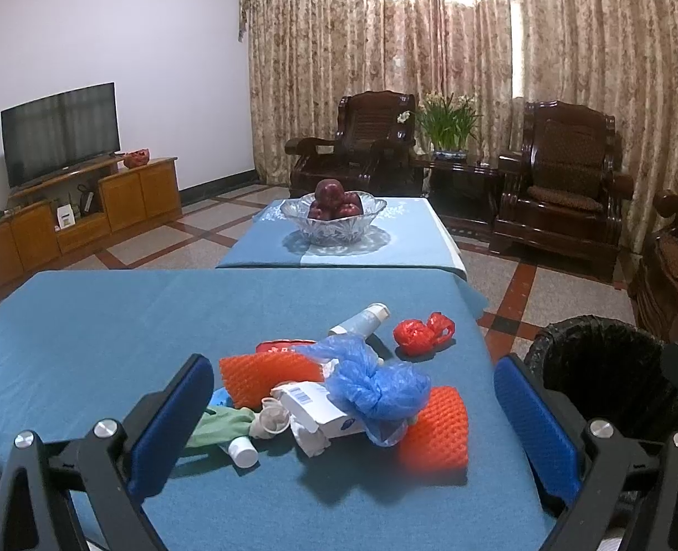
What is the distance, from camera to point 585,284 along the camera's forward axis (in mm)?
1534

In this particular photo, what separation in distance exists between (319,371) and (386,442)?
0.417 ft

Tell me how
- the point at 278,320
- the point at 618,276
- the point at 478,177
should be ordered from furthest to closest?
the point at 478,177 > the point at 618,276 > the point at 278,320

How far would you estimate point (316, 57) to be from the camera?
299.4 centimetres

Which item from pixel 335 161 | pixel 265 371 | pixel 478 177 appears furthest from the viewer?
pixel 335 161

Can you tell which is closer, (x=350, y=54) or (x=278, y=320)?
(x=278, y=320)

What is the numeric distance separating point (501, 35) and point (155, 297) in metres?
2.802

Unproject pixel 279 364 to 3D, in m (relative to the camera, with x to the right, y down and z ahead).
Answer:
(-0.069, 0.102, 0.379)

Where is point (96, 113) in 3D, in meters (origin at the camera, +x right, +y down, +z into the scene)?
(-2.154, -1.385, 2.170)

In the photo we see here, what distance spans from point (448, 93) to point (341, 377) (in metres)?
2.756

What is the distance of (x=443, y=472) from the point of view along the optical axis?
30.2 centimetres

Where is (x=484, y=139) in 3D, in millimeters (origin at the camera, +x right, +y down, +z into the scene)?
(1158, -1081, 2395)

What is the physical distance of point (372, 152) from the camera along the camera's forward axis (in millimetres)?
2201

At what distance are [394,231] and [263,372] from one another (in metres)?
0.633

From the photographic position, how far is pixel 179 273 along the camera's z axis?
75.7 cm

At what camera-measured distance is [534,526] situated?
219 millimetres

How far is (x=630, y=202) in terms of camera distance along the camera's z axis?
1.827 meters

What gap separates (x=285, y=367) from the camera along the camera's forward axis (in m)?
0.378

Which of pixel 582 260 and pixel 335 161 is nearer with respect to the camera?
pixel 582 260

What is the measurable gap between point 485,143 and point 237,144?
111.86 inches

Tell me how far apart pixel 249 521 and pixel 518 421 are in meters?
0.295

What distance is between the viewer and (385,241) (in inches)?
33.81

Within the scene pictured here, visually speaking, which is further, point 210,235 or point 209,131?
point 209,131
